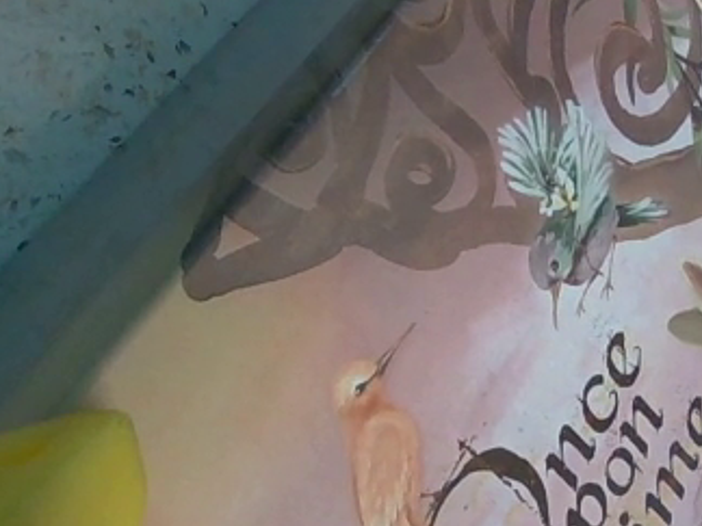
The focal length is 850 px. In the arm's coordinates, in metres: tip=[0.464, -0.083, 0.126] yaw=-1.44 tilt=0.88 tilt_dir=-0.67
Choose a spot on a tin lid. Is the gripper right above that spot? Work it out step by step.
Tin lid: pixel (464, 280)
Spot straight below the gripper: (323, 415)
Offset right in the image ≈ 0.026 m
Offset up in the image ≈ 0.018 m
Image right, in the arm's axes = (cos(yaw), sin(yaw)) = (cos(-1.44), sin(-1.44)) = (0.130, -0.991)
Image up, in the arm's axes = (-sin(yaw), cos(yaw)) = (0.991, 0.130)
Move = offset right * image right + offset up * image up = 0.026 * (0.130, -0.991) + 0.018 * (0.991, 0.130) = (0.021, -0.023) m
New position = tip + move = (0.464, -0.083) + (0.021, -0.023) = (0.485, -0.106) m
Distance to move = sqrt(0.021^2 + (-0.023)^2) = 0.031 m
Lined up (within 0.02 m)? 0.031 >= 0.02, so no
